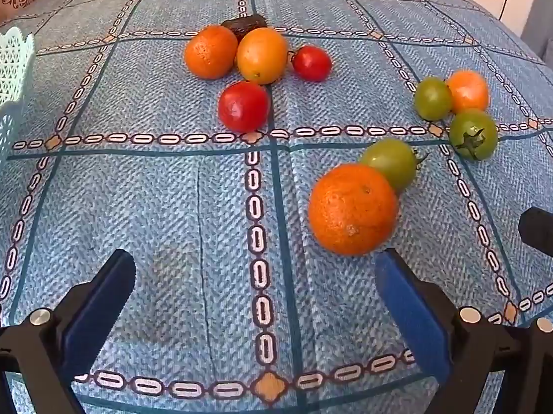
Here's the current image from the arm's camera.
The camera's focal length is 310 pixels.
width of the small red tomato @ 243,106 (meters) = 0.028
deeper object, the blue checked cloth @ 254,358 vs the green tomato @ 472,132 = green tomato
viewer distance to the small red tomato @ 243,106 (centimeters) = 15.9
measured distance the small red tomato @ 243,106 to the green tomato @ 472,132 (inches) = 5.5
